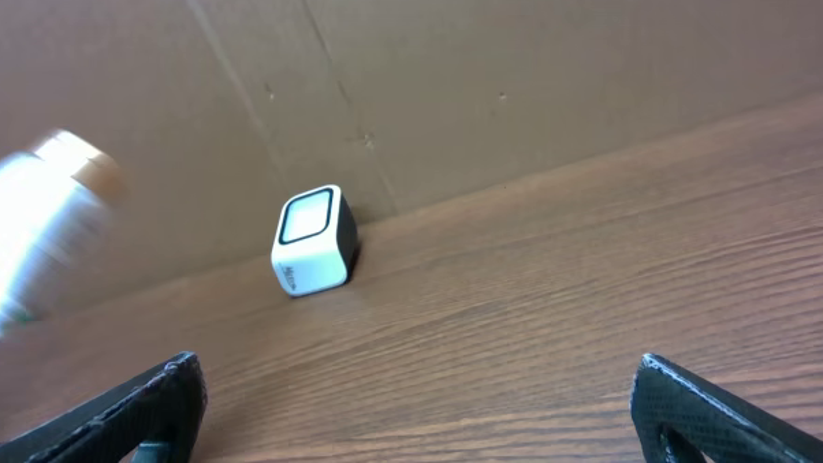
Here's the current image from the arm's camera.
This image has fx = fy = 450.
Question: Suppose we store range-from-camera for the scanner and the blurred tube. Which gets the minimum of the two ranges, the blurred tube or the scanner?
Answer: the blurred tube

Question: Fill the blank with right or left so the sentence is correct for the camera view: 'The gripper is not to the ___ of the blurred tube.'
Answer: left

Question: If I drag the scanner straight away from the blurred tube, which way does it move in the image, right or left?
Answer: right

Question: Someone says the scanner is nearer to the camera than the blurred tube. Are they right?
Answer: no

